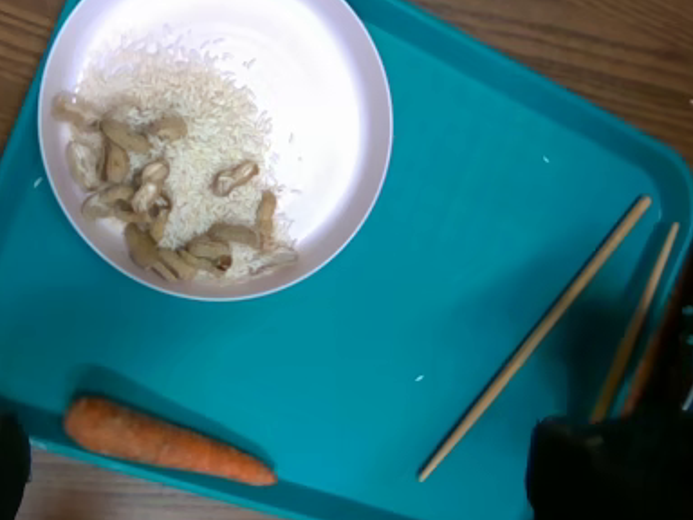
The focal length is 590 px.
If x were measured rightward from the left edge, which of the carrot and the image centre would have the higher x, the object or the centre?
the centre
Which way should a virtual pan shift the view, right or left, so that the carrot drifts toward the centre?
left
